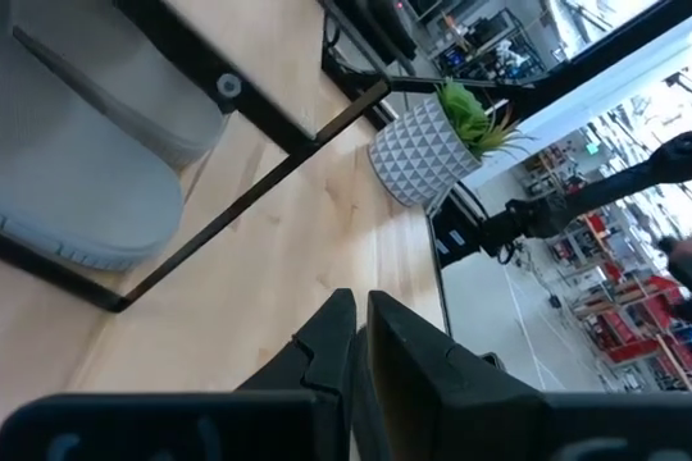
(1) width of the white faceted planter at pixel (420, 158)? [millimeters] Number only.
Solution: 117
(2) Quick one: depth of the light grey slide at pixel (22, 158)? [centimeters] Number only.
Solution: 19.2
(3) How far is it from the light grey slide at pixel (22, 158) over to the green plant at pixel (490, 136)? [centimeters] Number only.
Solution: 52.1
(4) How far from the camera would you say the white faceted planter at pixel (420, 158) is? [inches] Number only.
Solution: 21.7
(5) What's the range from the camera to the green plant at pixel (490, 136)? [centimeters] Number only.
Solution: 55.3
